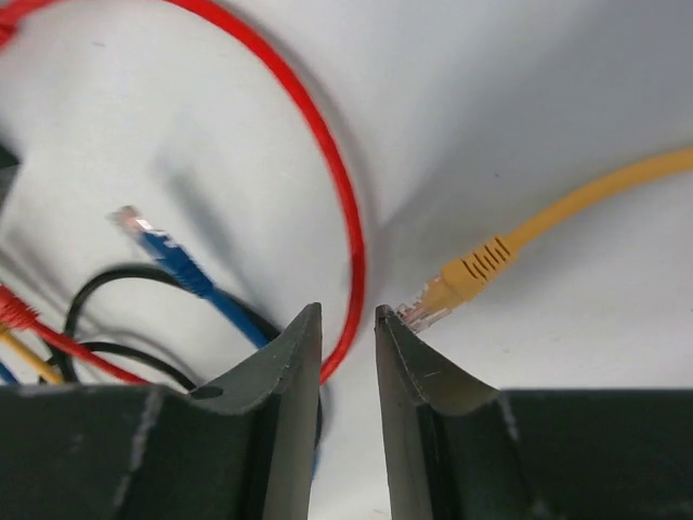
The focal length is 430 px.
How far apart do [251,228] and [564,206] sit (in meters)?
0.110

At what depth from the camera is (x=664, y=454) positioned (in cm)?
3.1

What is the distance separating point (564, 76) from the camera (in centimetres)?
11.1

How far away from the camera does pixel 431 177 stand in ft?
0.442

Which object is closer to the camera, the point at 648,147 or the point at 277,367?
the point at 277,367

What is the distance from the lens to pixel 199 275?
165 millimetres

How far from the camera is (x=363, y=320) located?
17.1 cm

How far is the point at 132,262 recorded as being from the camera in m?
0.195

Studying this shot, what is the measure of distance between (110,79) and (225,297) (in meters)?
0.092

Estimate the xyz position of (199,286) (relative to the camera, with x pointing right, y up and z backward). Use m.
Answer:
(-0.060, -0.009, -0.166)

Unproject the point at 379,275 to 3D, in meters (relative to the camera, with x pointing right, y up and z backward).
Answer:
(0.010, -0.005, -0.159)

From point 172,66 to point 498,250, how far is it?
0.125 meters

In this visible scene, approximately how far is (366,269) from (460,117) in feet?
0.207

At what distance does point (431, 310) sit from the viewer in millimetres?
142

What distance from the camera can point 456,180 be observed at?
0.133 m

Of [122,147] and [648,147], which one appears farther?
[122,147]

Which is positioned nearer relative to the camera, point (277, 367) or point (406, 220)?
point (277, 367)
